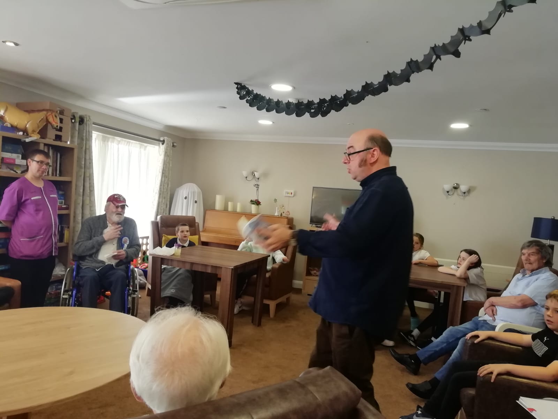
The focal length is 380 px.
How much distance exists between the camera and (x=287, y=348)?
10.6 feet

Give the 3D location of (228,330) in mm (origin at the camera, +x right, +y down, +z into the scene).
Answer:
(-420, 1015, 3156)

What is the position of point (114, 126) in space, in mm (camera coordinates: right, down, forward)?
(-2027, -1023, 4641)

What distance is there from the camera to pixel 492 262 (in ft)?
16.0

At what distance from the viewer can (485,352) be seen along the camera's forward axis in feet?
6.91

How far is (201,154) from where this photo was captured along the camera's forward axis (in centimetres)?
615

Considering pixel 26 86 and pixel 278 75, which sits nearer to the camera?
pixel 278 75

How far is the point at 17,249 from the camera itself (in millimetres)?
3016

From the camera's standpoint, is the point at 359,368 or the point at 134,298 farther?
the point at 134,298

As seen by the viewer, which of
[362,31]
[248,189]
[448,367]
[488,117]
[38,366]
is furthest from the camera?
[248,189]

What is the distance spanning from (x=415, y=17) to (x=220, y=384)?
175 cm

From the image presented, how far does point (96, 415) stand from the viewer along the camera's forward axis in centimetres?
209

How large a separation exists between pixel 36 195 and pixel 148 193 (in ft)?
7.60

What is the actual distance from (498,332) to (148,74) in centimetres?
303

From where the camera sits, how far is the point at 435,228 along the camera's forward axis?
5082 millimetres

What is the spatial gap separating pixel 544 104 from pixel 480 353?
209cm

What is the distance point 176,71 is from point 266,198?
10.2 ft

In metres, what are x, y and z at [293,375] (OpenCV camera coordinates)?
(0.11, 1.22, 2.76)

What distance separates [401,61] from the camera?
2326mm

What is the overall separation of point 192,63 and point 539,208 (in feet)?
14.7

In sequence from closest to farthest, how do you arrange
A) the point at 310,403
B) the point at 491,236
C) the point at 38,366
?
the point at 310,403, the point at 38,366, the point at 491,236

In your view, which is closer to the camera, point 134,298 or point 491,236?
point 134,298

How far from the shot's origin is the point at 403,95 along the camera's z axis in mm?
3000
